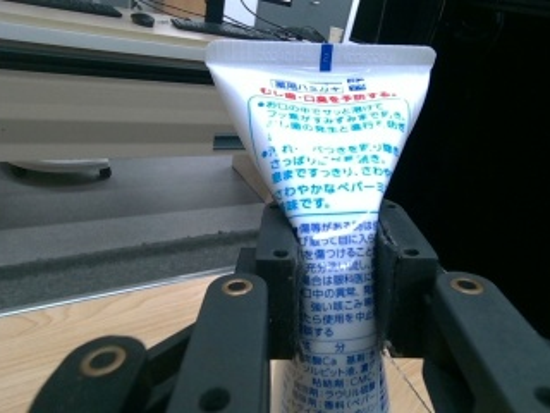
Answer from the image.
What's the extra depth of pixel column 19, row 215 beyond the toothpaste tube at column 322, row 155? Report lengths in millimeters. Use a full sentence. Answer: How much farther pixel column 19, row 215 is than the toothpaste tube at column 322, row 155 from the camera: 1358 mm.
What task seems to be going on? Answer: Gripping a toothpaste tube
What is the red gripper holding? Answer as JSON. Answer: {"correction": "the gripper is black, not red", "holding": "a white tube with printed text"}
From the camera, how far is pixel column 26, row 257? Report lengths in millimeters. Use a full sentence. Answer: From the viewpoint of this photo, pixel column 26, row 257 is 1273 mm away.
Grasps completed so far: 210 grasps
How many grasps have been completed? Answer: 210 grasps have been completed so far.
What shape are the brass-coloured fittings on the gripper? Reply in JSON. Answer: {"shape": "round"}
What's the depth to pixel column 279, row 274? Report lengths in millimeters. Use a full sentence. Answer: In camera coordinates, pixel column 279, row 274 has a depth of 78 mm.
